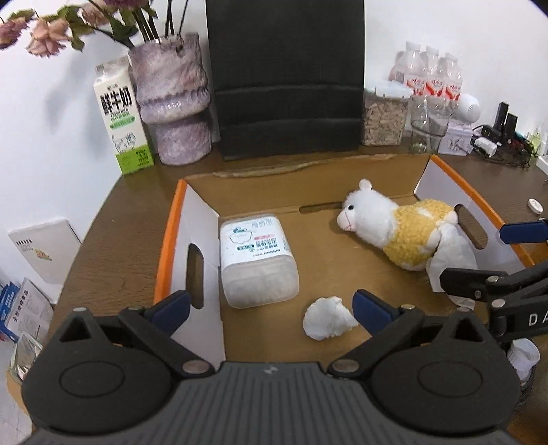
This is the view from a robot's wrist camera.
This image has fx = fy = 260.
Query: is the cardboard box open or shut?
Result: it's open at the top, so you can see right inside.
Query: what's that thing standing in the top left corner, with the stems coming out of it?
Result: it's a grayish vase holding pinkish flowers.
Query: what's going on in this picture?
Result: a black gripper hangs over a cardboard box on a dark wooden table, with a plush toy, a white rounded item and some crumpled white stuff inside, and a vase and bottles behind it.
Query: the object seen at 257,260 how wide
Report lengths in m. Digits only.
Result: 0.064
